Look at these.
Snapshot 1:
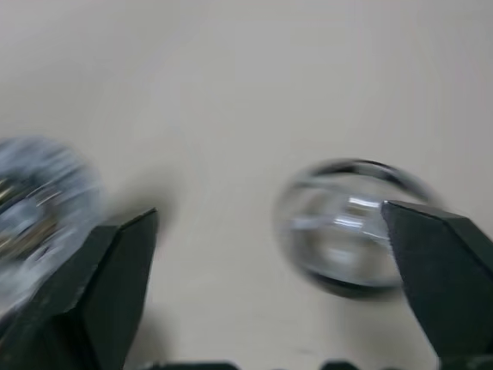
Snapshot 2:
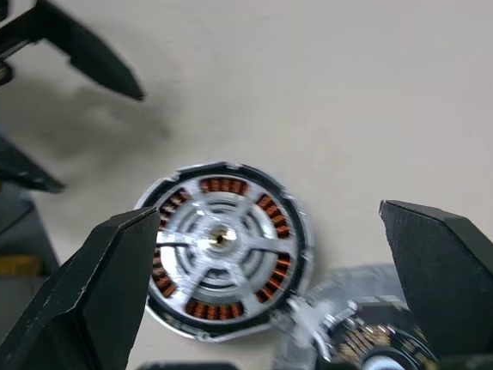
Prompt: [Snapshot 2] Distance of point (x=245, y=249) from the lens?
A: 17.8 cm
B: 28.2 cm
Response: A

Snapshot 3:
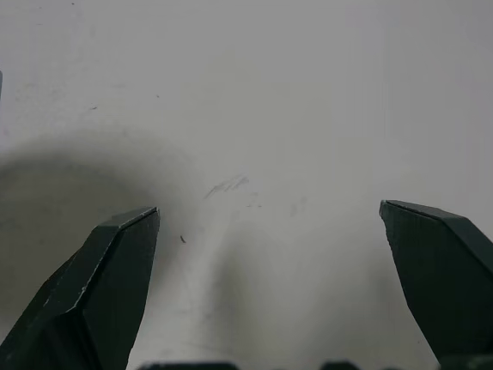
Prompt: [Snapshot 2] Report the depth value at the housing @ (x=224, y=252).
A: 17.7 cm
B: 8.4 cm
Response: A

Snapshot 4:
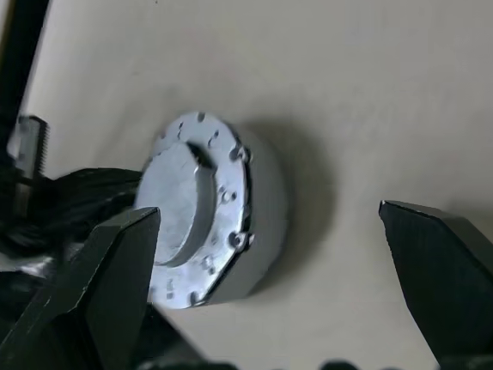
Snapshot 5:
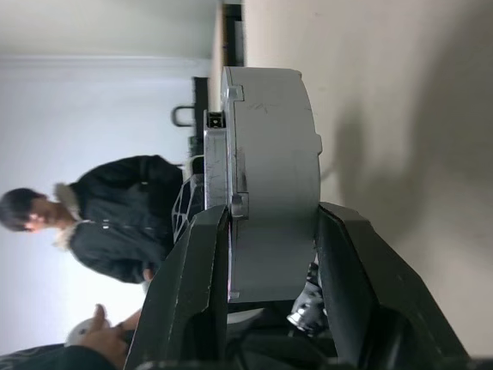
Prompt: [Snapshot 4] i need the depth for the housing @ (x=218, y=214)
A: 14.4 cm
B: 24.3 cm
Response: A

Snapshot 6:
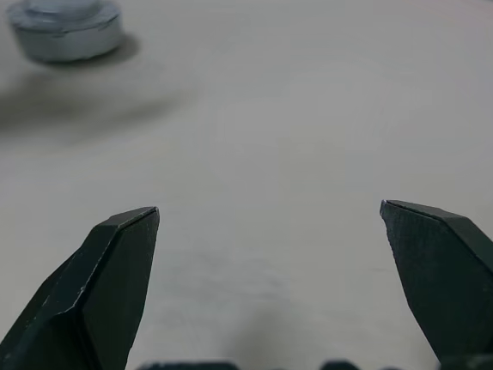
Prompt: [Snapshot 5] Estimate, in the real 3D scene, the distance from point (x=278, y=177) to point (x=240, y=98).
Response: 2.7 cm

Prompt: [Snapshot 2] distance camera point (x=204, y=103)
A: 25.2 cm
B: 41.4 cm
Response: A

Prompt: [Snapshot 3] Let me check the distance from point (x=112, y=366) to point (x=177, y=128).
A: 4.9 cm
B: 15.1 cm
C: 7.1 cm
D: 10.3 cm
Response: B

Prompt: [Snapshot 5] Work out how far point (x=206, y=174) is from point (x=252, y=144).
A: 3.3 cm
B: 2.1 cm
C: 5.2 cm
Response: B

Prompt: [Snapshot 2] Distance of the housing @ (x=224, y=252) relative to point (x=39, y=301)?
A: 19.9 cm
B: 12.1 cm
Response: B

